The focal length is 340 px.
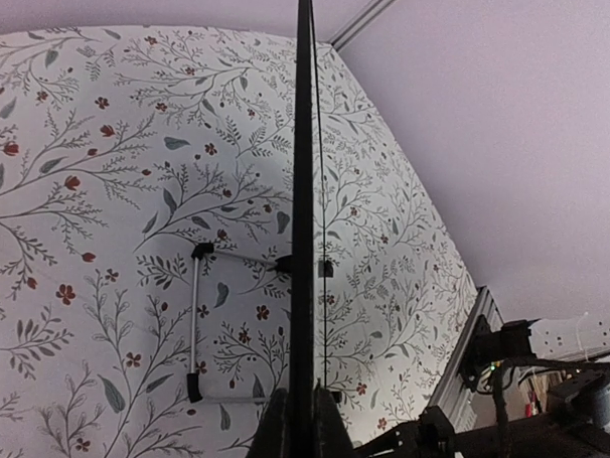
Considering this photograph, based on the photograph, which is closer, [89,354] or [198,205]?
[89,354]

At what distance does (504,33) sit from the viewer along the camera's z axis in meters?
0.56

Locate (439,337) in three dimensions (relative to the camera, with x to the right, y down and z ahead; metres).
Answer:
(0.237, 0.191, 0.554)

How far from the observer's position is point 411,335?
1.648ft

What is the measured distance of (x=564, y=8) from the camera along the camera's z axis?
457mm

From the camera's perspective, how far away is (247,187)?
0.41m

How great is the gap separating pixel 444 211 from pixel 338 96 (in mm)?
376

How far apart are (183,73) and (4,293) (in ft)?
1.14

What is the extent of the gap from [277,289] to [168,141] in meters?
0.21

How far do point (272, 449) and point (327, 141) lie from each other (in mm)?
536

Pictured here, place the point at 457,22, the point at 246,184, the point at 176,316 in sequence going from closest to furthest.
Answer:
the point at 176,316, the point at 246,184, the point at 457,22

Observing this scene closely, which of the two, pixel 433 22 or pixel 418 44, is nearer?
pixel 433 22

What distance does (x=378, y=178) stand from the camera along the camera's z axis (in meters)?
0.62

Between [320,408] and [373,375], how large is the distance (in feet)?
1.25

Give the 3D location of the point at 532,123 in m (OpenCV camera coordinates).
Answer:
(0.482, -0.222, 0.593)

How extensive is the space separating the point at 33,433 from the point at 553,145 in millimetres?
897

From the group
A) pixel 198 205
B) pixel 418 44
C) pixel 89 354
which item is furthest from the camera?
pixel 418 44

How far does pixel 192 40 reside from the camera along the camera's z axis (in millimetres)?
447

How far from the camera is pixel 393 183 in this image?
0.65 m

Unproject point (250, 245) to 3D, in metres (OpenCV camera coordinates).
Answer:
(-0.061, 0.018, 0.378)

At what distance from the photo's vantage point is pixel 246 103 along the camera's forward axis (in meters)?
0.47

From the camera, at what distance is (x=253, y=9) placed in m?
0.52

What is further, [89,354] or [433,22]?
[433,22]
